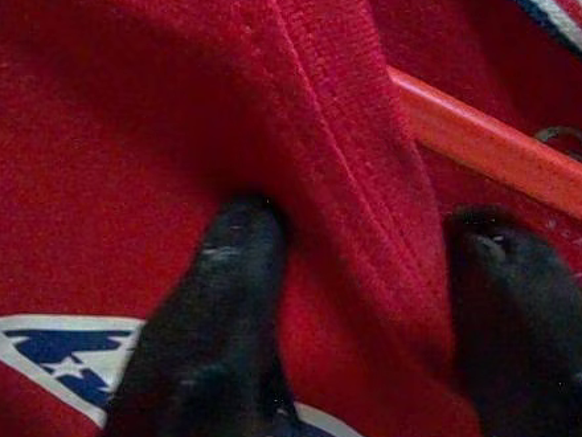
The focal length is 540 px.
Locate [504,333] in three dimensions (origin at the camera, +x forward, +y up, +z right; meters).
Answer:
(0.070, -0.015, 0.028)

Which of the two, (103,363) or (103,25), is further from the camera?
(103,363)

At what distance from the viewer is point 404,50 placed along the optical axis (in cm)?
8.6

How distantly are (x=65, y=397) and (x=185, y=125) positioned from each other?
11.7 cm

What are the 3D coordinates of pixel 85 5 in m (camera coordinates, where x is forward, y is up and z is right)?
(0.072, 0.028, -0.027)

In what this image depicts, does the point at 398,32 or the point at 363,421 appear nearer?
the point at 398,32

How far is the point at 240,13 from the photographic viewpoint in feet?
0.216

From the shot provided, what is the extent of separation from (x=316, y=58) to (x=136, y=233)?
0.057 m

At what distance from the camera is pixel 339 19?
0.069 metres

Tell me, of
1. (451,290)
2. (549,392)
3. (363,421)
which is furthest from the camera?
(363,421)

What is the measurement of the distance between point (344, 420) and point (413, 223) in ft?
0.218

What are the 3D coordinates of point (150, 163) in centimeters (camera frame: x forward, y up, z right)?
(9.5, 1.0, -2.4)

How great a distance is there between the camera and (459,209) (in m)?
0.085

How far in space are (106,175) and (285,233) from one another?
36 millimetres

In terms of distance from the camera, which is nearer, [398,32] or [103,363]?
[398,32]

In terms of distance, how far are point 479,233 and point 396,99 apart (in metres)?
0.023

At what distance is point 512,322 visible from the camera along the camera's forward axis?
67 mm

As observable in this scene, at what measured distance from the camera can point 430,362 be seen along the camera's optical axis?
0.088 metres

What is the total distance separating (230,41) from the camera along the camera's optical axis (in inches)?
2.66

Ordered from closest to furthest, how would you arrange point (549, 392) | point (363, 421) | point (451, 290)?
point (549, 392)
point (451, 290)
point (363, 421)

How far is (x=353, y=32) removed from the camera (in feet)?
0.228

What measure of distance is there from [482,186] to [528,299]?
2.4cm

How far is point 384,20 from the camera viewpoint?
0.083m
